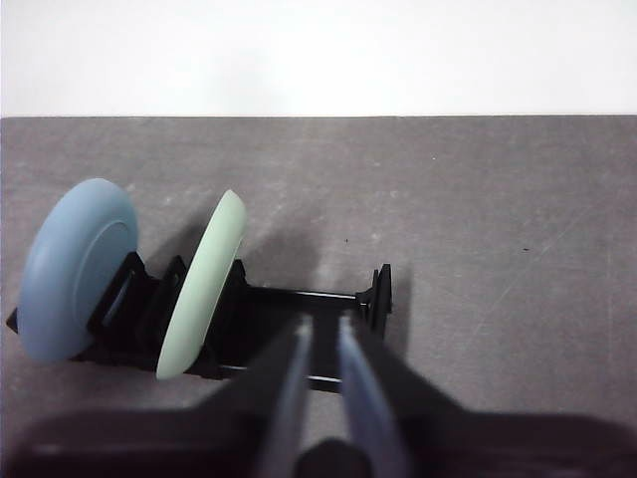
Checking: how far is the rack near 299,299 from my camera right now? 53.5 centimeters.
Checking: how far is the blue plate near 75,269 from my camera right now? 41.5 centimeters.
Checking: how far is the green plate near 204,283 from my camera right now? 36.6 centimeters.
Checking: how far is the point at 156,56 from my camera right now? 78.1 centimeters.
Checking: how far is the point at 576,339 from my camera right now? 47.8 centimeters.
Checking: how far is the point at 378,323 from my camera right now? 43.1 centimeters.
